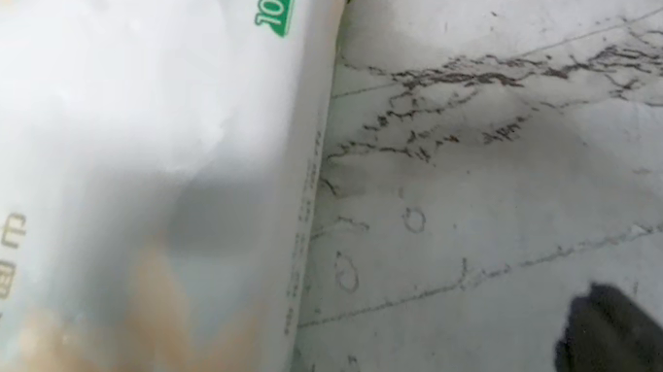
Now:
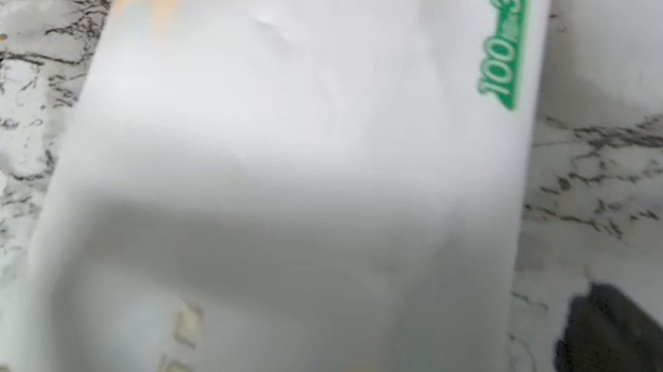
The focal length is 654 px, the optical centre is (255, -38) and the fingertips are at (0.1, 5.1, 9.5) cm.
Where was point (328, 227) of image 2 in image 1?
[128, 142]
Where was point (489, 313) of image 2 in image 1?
[259, 200]
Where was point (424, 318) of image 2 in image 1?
[202, 206]
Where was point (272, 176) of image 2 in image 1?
[87, 107]
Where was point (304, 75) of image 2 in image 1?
[117, 24]
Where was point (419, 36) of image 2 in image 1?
out of view
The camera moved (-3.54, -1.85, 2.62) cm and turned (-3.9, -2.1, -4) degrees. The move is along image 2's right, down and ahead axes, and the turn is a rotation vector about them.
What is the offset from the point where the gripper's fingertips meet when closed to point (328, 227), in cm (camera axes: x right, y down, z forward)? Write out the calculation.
In image 1: (128, 142)
Lens distortion: small
With the camera's turn undone = (128, 142) rotated by (3.9, 2.1, 4) degrees = (144, 86)
Parallax in x = 144 - 328 = -184 px
Pixels from centre = 144 - 255 = -111 px
Depth = (focal length · move right - pixels from centre · move ahead) / parallax = (654 · (-3.54) - (-111) · 2.62) / (-184) = (-2315.16 - (-290.82)) / (-184) = -2024.34 / (-184) = 11.0 cm
Right of the camera ≈ 1.2 cm
Down from the camera ≈ 4.2 cm
From the fingertips = (right, down, depth) - fingertips = (1.2, 4.2, 11.0) - (0.1, 5.1, 9.5) = (1.1, -0.9, 1.5) cm
Between the fingers? no
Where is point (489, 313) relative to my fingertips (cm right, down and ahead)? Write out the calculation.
In image 1: (259, 200)
Lens distortion: small
With the camera's turn undone = (259, 200) rotated by (3.9, 2.1, 4) degrees = (268, 151)
Parallax in x = 268 - 489 = -221 px
Pixels from centre = 268 - 255 = 13 px
Depth = (focal length · move right - pixels from centre · move ahead) / parallax = (654 · (-3.54) - 13 · 2.62) / (-221) = (-2315.16 - 34.06) / (-221) = -2349.22 / (-221) = 10.6 cm
Right of the camera ≈ 3.8 cm
Down from the camera ≈ 5.3 cm
From the fingertips = (right, down, depth) - fingertips = (3.8, 5.3, 10.6) - (0.1, 5.1, 9.5) = (3.7, 0.2, 1.1) cm
Between the fingers? maybe
